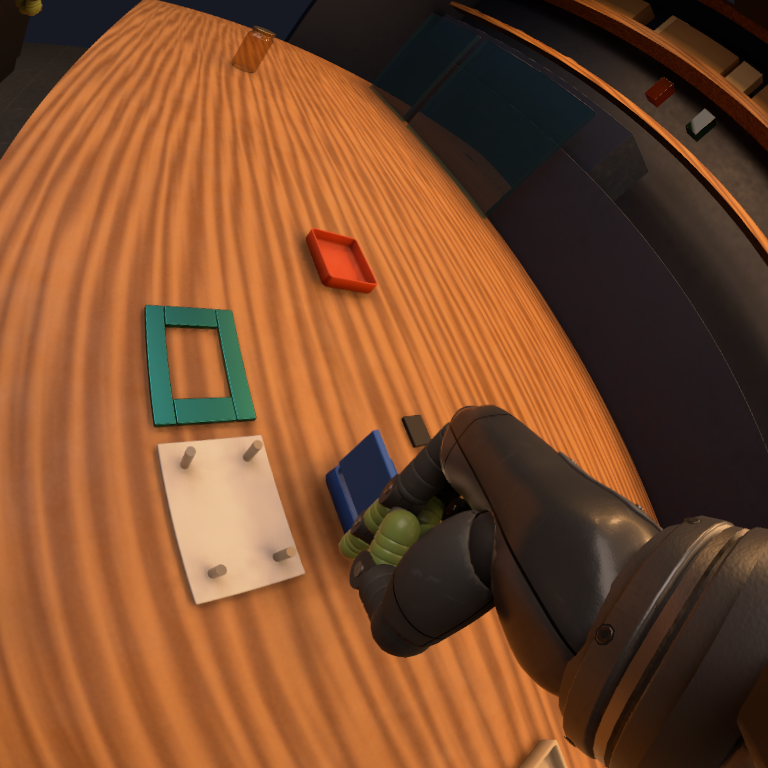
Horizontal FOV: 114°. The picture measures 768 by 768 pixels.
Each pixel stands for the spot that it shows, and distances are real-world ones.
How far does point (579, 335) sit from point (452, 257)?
682 millimetres

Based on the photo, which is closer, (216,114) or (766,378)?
(216,114)

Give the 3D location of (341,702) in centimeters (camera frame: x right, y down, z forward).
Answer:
(-4.4, 32.7, 29.9)

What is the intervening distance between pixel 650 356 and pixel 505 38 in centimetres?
415.0

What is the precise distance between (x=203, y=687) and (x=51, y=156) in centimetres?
77.4

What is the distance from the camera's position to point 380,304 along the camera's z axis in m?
0.709

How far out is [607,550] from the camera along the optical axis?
62mm

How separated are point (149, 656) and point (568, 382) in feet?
4.073

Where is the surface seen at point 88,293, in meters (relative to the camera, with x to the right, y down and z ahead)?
(-0.355, -0.109, 0.358)

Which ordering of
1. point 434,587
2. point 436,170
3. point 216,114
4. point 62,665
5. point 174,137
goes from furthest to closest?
point 436,170, point 216,114, point 174,137, point 62,665, point 434,587

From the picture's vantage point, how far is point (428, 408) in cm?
63.3

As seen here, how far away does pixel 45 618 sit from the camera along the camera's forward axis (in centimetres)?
18.7

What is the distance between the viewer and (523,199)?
1530 mm

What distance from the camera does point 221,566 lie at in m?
0.280

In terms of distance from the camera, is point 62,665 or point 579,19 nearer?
point 62,665

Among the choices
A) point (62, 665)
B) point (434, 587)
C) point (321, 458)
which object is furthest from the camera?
point (321, 458)

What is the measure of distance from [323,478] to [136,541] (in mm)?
226

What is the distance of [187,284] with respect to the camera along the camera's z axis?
461 mm

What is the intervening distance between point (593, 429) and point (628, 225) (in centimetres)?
81.8

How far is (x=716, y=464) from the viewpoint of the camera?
982 mm

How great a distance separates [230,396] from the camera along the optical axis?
41.9cm

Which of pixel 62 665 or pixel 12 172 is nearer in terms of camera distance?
pixel 62 665

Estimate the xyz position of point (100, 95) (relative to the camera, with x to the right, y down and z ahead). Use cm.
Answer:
(-64.3, -65.5, 52.6)
